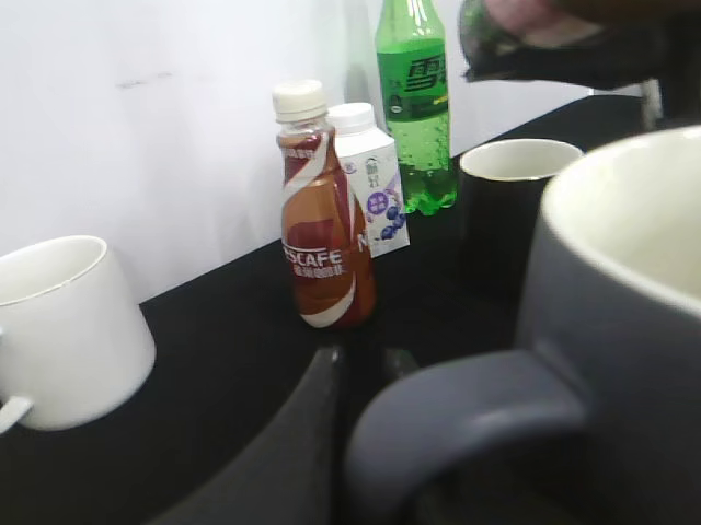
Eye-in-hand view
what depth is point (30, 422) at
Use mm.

317 mm.

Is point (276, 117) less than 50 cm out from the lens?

yep

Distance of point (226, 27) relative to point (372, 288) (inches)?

About 9.5 in apart.

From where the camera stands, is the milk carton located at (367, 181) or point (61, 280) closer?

Pretty sure it's point (61, 280).

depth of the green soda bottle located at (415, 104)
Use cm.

Somewhere near 46.3 cm.

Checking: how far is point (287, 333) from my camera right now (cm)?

36.9 cm from the camera.

